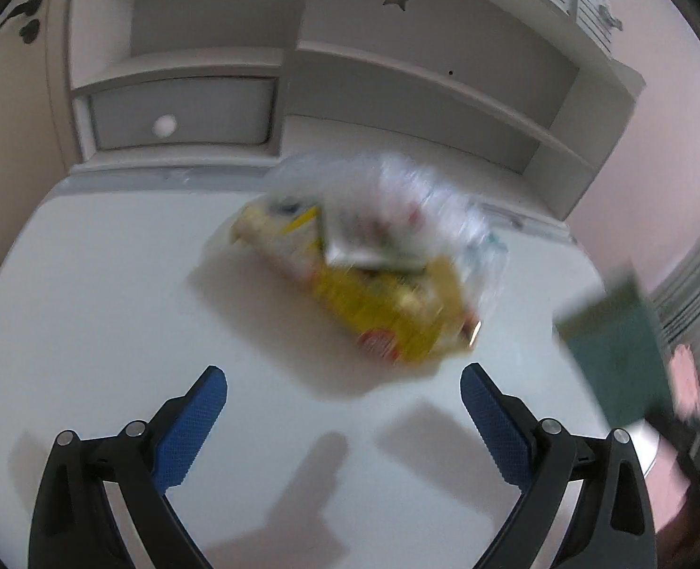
[request] Give me the range from the camera to the point at (208,517).
[reply] The point at (208,517) sits 9.7 centimeters from the camera.
[request] From where this photo was taken, how far away is the point at (251,315)?
[reply] From the viewpoint of this photo, the point at (251,315) is 17.5 centimeters away.
[request] Quick one: the point at (452,262) or the point at (256,481), which is farther out from the camera?
[reply] As for the point at (256,481) and the point at (452,262), the farther away is the point at (452,262).
[request] Can you measure the point at (208,517) to the point at (251,315)?
[reply] The distance from the point at (208,517) to the point at (251,315) is 12.5 centimeters.
[request] Tell me how far into the scene the point at (423,156) sits, measured from the camera.
[reply] The camera is separated from the point at (423,156) by 39.0 centimeters.
[request] Is the camera more than 40 centimeters away from the point at (339,336)? Answer yes or no.
[reply] No.
[request] Work out how far the point at (350,62) is from the camera's viewpoint.
[reply] The estimated depth of the point at (350,62) from the camera is 21.5 centimeters.
